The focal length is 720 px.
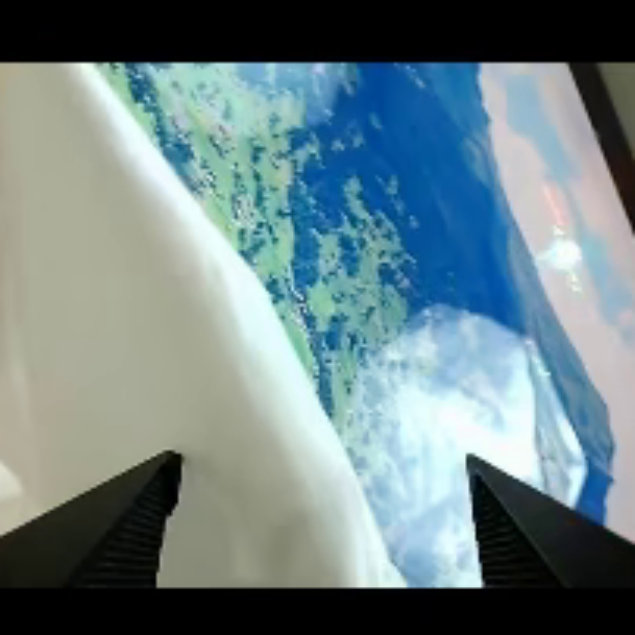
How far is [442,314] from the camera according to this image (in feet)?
2.178

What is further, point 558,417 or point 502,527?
point 558,417

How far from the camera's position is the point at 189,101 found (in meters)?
0.589

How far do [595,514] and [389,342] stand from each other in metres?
0.273

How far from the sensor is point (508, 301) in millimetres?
688

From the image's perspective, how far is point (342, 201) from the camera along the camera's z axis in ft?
2.098

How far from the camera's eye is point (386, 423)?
628mm

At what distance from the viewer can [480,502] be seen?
6.16 inches

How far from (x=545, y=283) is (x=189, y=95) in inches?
14.75

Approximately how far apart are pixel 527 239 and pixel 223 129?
30.6 cm

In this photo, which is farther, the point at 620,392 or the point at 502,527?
the point at 620,392

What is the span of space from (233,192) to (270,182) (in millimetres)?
36

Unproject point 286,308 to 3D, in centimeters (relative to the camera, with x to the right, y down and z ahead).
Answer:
(-2.6, -0.8, 60.0)

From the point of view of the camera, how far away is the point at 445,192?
2.210 ft

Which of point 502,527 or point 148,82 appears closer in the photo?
point 502,527

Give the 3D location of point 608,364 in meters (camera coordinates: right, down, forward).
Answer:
(0.288, 0.047, 0.737)

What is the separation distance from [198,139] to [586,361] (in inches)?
16.84

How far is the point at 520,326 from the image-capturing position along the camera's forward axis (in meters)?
0.693

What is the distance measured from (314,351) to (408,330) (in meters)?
0.095

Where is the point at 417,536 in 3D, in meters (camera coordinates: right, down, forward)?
(0.087, 0.190, 0.621)

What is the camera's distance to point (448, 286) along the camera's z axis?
66.6 cm
